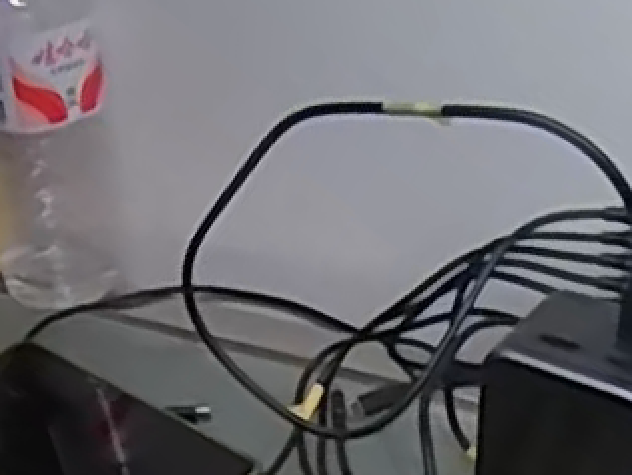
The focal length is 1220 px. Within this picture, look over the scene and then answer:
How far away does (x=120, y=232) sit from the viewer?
63.0 centimetres

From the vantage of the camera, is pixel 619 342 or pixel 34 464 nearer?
pixel 619 342

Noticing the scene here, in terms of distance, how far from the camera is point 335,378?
55.3 cm

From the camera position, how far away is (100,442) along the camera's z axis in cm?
70.5

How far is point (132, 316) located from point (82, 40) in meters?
0.139

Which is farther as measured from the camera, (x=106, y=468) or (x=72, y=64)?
(x=106, y=468)

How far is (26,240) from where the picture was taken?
63.1cm

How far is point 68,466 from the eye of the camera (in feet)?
2.252

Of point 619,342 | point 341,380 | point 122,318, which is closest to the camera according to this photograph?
point 619,342

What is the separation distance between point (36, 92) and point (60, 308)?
122 millimetres

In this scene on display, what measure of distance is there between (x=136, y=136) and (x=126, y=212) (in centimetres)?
4.1

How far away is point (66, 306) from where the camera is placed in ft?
2.059

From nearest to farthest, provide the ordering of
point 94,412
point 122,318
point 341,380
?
point 341,380, point 122,318, point 94,412

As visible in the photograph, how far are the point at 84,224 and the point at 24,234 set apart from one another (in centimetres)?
3.4

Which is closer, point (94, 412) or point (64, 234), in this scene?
point (64, 234)

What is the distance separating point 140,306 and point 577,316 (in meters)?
0.284

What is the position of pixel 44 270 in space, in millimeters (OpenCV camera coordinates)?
(-141, 17, 627)

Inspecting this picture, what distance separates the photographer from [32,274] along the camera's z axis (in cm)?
63.1

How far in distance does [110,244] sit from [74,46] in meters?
0.112

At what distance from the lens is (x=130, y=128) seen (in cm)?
61.2

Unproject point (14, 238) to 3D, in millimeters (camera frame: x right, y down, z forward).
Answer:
(-156, 0, 627)

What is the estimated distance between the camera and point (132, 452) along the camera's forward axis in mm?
666

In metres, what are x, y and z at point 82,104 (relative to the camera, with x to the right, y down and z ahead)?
(-0.111, -0.063, 0.581)
